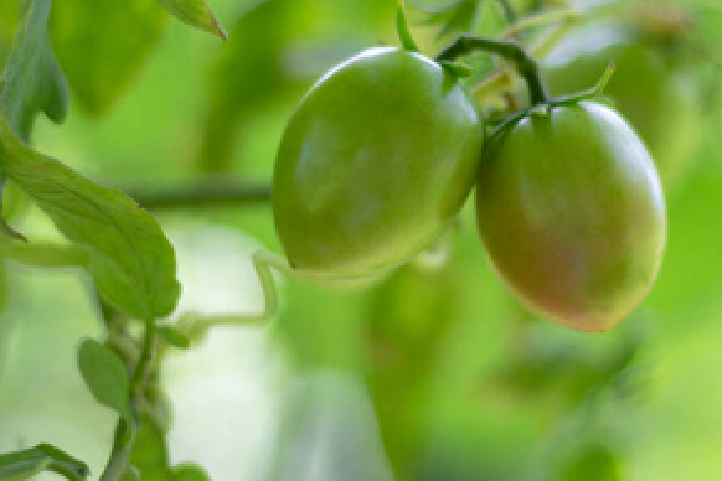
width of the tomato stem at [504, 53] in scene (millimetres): 3
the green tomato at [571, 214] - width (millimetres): 33
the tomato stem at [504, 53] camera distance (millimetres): 388
